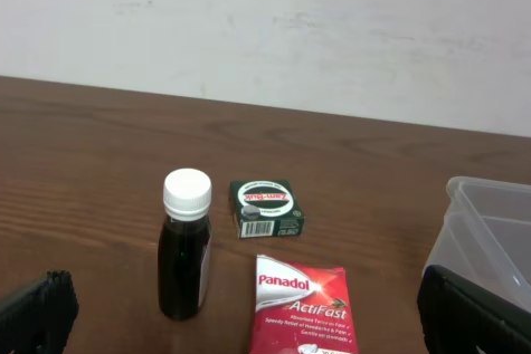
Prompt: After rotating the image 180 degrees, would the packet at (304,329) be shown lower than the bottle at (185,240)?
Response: no

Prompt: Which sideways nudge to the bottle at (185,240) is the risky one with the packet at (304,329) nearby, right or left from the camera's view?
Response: right

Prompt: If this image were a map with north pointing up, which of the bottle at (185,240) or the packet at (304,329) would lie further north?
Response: the bottle

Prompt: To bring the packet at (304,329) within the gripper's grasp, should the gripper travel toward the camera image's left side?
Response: no

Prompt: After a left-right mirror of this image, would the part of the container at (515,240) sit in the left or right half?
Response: left

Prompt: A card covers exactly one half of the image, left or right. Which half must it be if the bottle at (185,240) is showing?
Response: right

